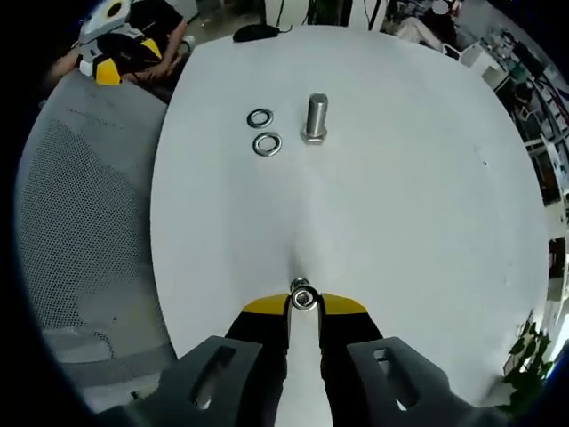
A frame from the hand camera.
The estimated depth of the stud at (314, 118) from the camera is eighteen centimetres.
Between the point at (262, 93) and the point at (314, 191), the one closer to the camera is the point at (314, 191).
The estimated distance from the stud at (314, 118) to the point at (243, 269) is eighteen centimetres.
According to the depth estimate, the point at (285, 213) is twenty centimetres from the camera.
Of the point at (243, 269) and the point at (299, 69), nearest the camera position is the point at (243, 269).
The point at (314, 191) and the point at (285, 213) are four centimetres apart.
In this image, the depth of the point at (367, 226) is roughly twenty centimetres.
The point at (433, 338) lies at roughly sixteen centimetres from the camera.
